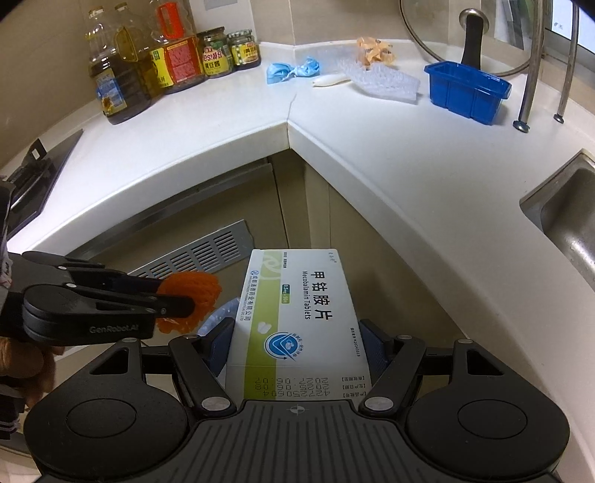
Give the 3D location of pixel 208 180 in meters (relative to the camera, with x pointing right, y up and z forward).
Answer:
(-0.110, 0.096, 0.326)

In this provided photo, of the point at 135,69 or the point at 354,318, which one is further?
the point at 135,69

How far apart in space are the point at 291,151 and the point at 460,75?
0.330 meters

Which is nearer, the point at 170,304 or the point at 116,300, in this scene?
the point at 116,300

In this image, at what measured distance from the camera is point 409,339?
9.3 cm

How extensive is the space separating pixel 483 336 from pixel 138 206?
14.00 inches

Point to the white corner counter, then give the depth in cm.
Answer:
[334,156], 24.4 cm

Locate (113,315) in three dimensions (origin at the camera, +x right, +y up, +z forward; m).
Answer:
(-0.102, -0.032, 0.129)

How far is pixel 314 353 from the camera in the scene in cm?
12.0

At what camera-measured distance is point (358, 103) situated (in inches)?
12.85

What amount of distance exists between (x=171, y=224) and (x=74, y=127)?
604 millimetres

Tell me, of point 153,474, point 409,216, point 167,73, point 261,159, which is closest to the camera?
point 153,474

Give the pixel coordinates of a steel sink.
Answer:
(564, 207)

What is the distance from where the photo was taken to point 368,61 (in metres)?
0.414

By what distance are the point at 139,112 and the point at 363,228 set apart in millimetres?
517

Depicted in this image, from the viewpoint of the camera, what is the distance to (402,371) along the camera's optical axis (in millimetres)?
71

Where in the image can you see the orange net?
[196,294]

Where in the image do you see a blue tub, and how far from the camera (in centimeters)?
(464,93), 26.9 centimeters

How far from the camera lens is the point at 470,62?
0.383 metres

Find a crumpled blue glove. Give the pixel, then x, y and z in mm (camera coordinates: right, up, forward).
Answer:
[292,70], at (-7, 343, 427)

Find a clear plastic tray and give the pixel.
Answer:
(379, 82)

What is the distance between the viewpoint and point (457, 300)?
16.1 centimetres

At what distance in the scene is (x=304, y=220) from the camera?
0.469 meters
